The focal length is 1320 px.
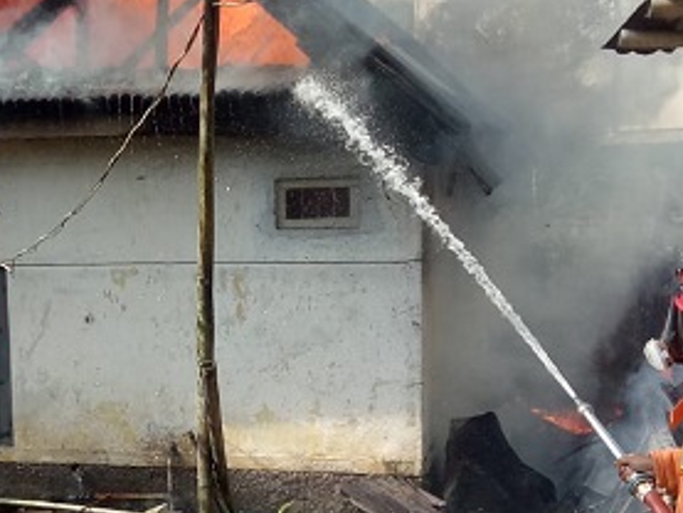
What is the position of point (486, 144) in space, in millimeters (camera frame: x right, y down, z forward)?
(1248, -974, 12103)

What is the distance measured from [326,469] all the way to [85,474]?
74.3 inches

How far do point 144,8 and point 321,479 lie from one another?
3891 millimetres

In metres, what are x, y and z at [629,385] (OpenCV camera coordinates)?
(2.67, 1.23, 12.91)

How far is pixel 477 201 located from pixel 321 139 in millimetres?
3185

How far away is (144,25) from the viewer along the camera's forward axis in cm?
1031

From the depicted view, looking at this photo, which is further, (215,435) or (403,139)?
(403,139)

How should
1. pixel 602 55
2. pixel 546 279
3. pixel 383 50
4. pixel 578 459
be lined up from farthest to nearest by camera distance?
pixel 602 55 > pixel 546 279 > pixel 578 459 > pixel 383 50

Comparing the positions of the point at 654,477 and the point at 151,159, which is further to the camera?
the point at 151,159

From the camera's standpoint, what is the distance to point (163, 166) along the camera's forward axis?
9832mm

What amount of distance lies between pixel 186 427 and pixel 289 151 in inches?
87.5

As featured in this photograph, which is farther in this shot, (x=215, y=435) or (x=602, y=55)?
(x=602, y=55)

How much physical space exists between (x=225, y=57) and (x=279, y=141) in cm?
98

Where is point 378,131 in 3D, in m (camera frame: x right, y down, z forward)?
(0.24, -0.88, 9.62)

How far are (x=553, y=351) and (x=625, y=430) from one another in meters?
1.49

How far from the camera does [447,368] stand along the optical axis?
37.3 ft

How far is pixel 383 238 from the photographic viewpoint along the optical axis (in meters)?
9.68

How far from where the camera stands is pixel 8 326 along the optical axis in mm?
10101

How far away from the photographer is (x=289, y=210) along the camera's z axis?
9.77 m

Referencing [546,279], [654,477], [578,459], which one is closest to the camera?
[654,477]

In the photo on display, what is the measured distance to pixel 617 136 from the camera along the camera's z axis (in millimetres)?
14588

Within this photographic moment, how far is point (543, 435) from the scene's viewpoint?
39.7 feet

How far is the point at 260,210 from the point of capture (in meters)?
9.76
